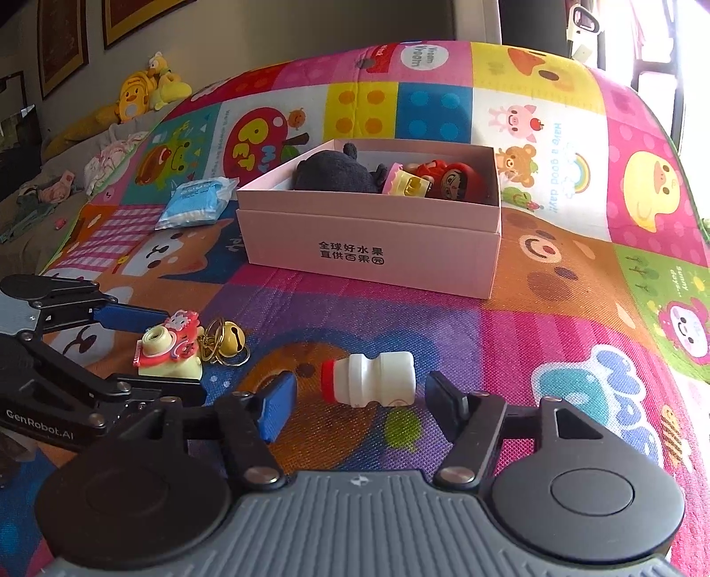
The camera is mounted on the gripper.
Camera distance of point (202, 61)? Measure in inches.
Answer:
42.1 inches
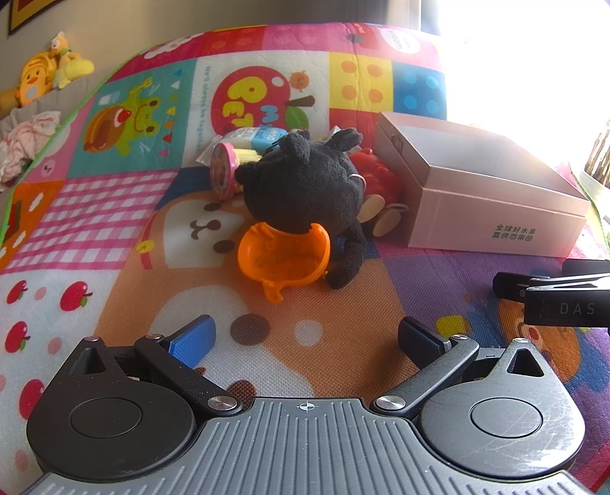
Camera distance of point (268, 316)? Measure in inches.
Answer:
6.3 inches
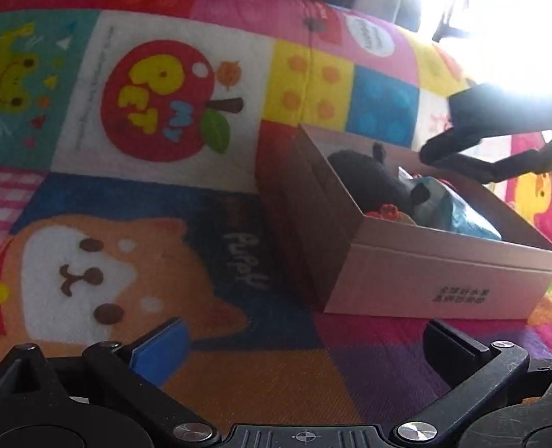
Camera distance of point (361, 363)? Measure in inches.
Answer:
7.6 inches
